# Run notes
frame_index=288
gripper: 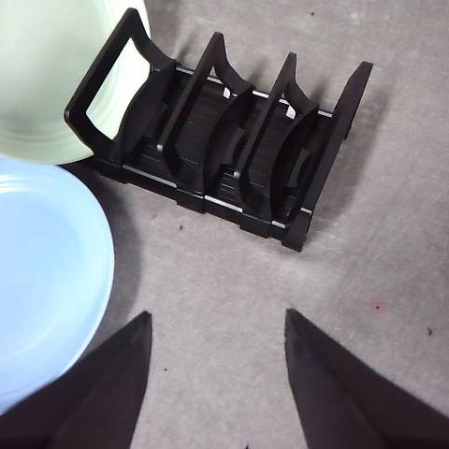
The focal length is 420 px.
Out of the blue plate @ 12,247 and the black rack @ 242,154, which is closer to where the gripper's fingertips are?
The black rack
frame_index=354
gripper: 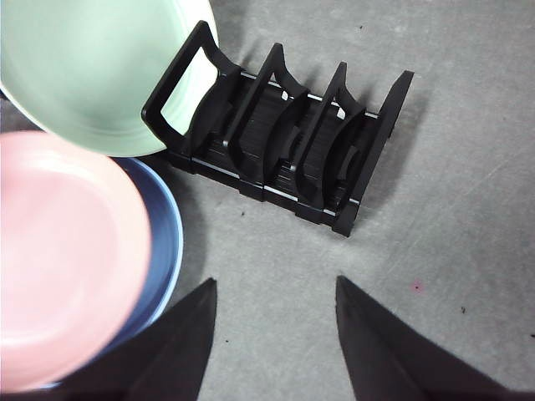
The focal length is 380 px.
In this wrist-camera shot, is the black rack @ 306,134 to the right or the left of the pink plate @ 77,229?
Right
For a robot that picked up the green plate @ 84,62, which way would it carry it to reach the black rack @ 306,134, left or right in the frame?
Right
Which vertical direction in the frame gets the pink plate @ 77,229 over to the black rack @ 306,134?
Up
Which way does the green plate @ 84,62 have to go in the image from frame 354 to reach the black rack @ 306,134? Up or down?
Down
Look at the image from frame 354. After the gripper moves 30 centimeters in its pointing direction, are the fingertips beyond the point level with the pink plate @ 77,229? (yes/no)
Yes
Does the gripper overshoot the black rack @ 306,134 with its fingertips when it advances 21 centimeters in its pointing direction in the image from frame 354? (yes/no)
Yes
